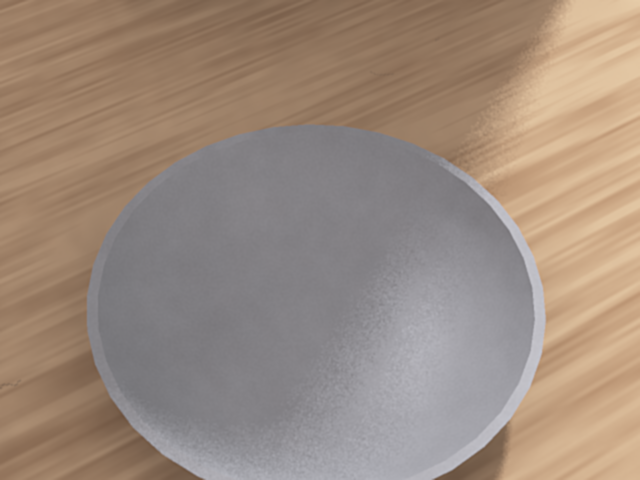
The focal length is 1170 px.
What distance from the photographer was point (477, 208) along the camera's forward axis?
1.155 feet

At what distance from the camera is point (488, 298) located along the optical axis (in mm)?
343

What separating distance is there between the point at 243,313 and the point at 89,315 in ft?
0.158

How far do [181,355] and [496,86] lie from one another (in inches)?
6.11

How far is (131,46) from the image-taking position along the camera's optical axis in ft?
1.380

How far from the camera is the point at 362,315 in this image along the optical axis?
0.348 m

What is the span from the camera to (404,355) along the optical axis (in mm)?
340

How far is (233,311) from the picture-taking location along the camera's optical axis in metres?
0.348

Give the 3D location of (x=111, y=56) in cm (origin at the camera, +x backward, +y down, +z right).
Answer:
(-41.7, -6.5, -7.4)

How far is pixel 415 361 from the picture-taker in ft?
1.112

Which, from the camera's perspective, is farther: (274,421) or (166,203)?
(166,203)

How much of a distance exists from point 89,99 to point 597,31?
0.186 m

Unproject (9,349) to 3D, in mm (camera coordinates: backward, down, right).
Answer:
(-342, 32, -91)

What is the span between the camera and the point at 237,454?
312 mm

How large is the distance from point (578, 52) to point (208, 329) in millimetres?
178

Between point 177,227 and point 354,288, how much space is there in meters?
0.057

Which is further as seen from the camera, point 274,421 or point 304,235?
point 304,235

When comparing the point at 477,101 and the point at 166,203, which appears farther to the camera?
the point at 477,101

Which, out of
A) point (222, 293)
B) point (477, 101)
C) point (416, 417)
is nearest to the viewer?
point (416, 417)

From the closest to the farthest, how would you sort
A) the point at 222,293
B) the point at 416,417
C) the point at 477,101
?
the point at 416,417 < the point at 222,293 < the point at 477,101

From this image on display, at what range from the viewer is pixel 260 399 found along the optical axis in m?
0.330

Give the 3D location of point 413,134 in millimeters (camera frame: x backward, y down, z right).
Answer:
(-399, -36, 32)

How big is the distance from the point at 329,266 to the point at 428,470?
8.4 cm
